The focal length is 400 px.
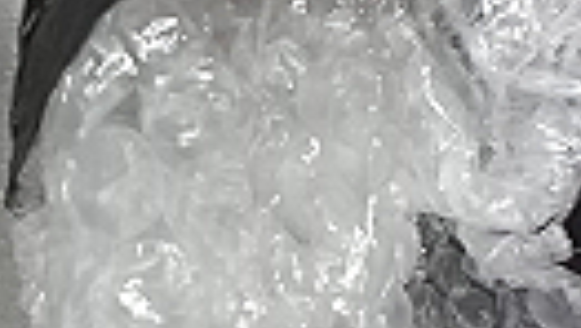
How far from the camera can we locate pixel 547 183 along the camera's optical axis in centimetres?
19.9

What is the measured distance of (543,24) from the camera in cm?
18.5

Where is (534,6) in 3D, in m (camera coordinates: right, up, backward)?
(0.109, 0.071, -0.184)

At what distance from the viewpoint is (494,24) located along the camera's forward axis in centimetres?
18.4

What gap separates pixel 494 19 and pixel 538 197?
8.8 cm

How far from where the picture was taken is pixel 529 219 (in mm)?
199

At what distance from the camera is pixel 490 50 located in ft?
0.608

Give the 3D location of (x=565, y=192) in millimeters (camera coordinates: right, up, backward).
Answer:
(137, -15, -201)

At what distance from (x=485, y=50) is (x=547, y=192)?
7.8cm

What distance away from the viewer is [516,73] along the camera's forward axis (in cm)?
18.8

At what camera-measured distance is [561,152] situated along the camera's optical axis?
199mm

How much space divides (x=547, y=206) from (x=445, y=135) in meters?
0.069

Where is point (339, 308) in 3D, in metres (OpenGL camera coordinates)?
(0.016, -0.048, -0.131)

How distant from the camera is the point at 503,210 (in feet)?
0.638

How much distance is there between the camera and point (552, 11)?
0.185 m
